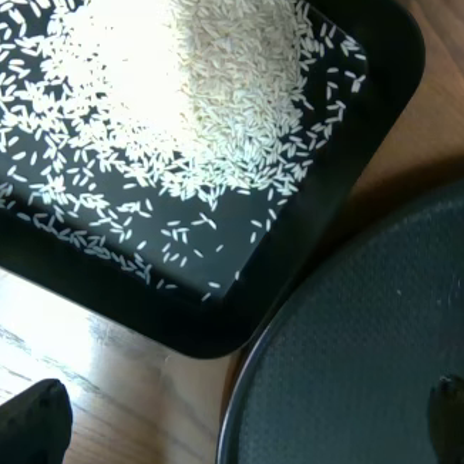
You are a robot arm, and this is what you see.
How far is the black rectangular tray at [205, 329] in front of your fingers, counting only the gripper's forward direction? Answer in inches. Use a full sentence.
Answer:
Along the gripper's pointing direction, the black rectangular tray at [205, 329] lies ahead of the fingertips by 5.1 inches.
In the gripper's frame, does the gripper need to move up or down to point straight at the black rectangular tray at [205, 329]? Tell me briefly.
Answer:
It's down.
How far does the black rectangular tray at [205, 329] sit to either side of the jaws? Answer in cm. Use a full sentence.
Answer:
The horizontal offset in the image from the tool tip to the black rectangular tray at [205, 329] is 2.4 centimeters left.
